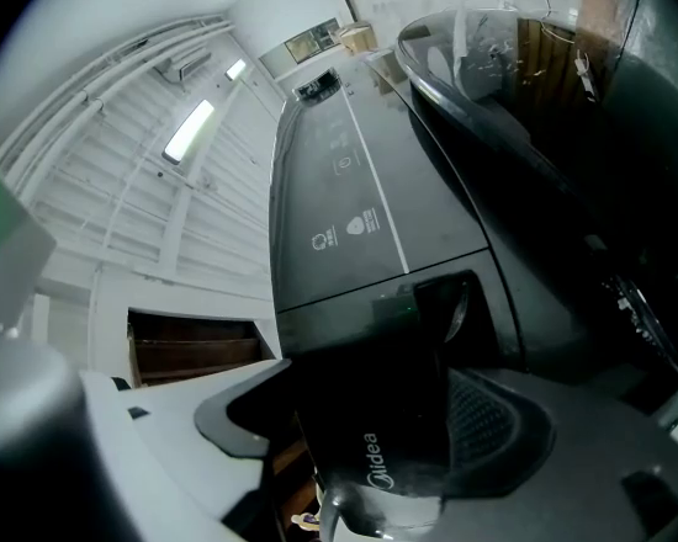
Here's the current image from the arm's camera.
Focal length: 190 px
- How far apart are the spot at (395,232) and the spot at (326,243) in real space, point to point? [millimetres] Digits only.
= 42
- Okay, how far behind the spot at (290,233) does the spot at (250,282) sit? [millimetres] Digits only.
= 2164
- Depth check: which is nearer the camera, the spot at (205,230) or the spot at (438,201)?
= spot at (438,201)
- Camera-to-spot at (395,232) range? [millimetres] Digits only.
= 92
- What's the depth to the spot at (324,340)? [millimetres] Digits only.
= 99
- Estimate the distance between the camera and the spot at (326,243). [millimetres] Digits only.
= 112
